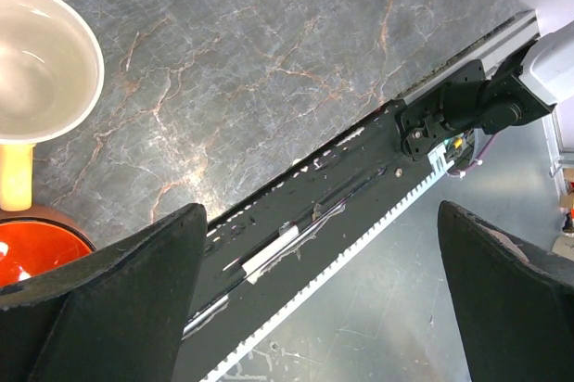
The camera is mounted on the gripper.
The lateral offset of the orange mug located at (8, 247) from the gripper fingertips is seventeen centimetres left.
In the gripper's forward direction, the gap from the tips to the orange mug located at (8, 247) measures two centimetres.
